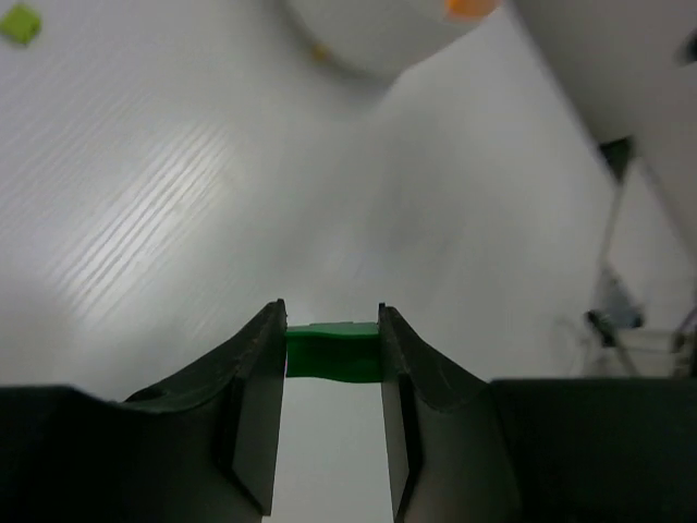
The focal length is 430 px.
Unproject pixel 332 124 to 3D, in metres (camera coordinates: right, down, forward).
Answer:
(-0.014, -0.100, 0.310)

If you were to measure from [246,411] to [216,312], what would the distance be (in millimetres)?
170

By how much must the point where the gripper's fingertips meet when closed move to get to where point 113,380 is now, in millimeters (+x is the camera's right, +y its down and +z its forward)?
(-113, 41, 64)

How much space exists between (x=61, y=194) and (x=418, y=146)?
10.22 inches

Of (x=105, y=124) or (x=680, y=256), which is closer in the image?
(x=105, y=124)

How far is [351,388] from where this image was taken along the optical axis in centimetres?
29.6

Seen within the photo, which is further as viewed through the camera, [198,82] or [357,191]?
[357,191]

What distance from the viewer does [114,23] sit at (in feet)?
0.751

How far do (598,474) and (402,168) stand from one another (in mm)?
331

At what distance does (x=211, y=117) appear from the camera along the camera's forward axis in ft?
0.841

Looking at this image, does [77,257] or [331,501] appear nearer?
[77,257]

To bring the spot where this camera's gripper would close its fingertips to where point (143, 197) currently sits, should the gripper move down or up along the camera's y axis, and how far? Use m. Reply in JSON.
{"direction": "up", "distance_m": 0.053}

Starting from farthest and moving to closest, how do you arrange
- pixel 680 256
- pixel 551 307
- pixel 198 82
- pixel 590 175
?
pixel 680 256
pixel 590 175
pixel 551 307
pixel 198 82

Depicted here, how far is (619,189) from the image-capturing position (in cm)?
58.4

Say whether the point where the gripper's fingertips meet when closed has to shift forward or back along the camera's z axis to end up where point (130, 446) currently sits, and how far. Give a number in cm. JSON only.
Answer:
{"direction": "back", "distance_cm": 10.1}

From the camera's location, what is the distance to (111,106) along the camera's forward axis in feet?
0.736

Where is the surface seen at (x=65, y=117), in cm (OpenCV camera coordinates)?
(-14.4, -7.2, 21.2)

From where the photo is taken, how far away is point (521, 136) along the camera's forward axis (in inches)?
18.01

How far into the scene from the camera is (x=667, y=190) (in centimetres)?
62.7

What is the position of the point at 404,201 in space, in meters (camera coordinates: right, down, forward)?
(0.042, -0.049, 0.344)

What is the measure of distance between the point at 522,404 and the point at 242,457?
67 millimetres

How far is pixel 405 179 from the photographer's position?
0.348 m

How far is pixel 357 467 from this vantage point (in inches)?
11.55

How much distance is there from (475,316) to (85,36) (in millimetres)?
341

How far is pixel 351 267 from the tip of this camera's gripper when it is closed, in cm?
15.8

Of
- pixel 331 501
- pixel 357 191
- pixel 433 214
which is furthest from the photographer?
pixel 433 214

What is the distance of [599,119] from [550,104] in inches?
5.48
